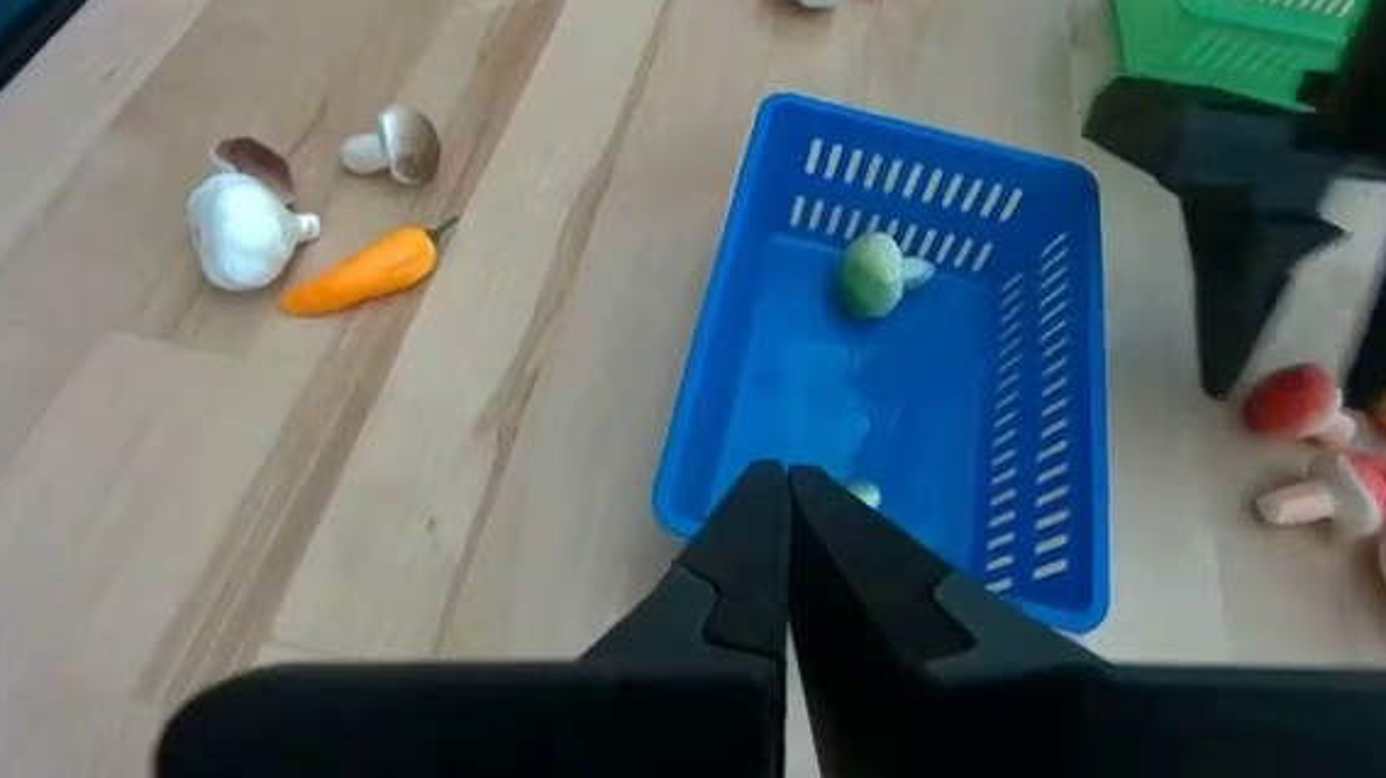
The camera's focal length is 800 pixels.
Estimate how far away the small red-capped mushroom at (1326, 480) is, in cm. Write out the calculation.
True size ≈ 2.2 cm
Opposite edges: (1321, 519), (1331, 451)
Size in pixels = √((1331 - 1321)² + (519 - 451)²) = 69 px
Distance = focal length · true size / size in pixels = 800 · 2.2 / 69 = 25.5 cm
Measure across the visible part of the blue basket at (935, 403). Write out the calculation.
True size ≈ 11.3 cm
Opposite edges: (703, 307), (1104, 404)
Size in pixels = √((1104 - 703)² + (404 - 307)²) = 413 px
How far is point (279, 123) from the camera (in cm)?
30.5
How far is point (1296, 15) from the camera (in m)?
0.403
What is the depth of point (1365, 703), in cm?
3.6
